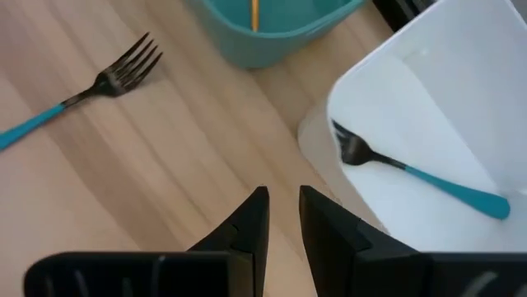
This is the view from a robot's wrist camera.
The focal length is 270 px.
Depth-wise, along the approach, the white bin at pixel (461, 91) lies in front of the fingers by 12 cm.
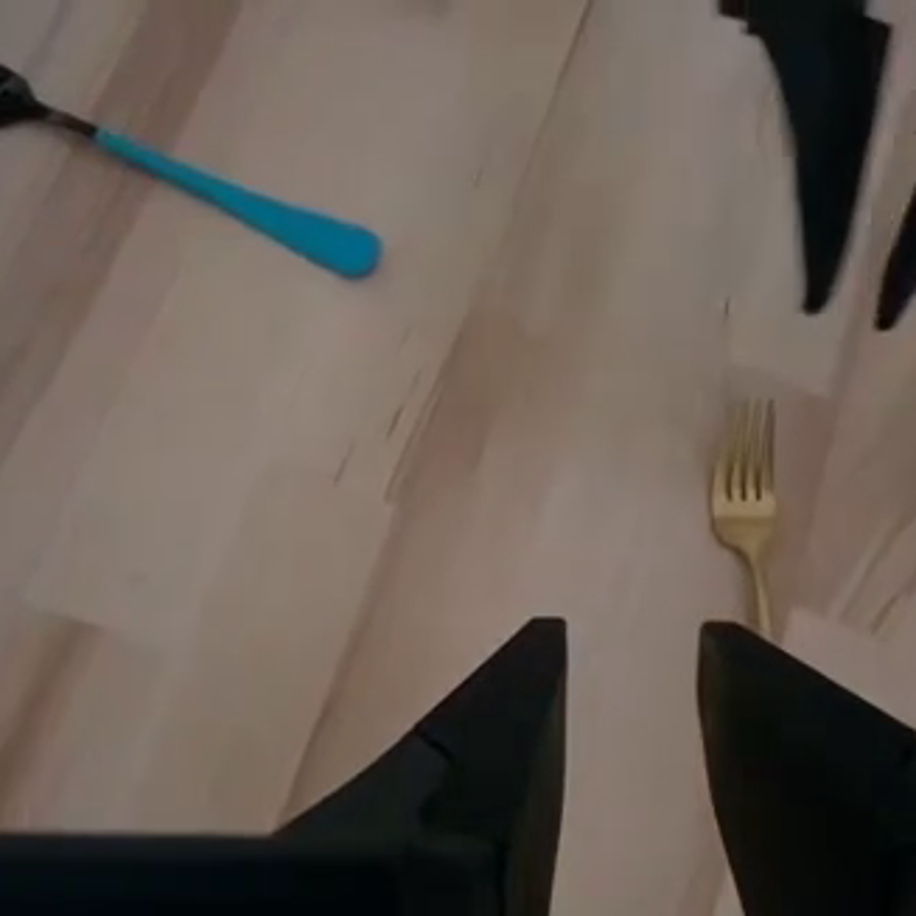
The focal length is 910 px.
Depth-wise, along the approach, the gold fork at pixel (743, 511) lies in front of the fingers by 20 cm.
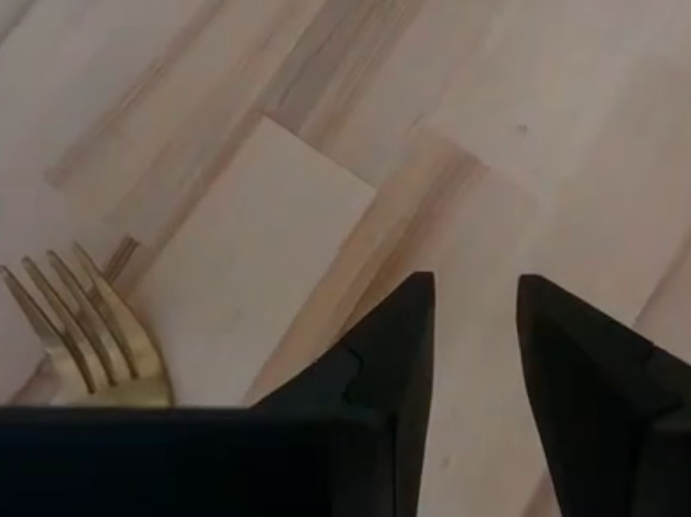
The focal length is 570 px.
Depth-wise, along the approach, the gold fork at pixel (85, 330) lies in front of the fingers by 4 cm.
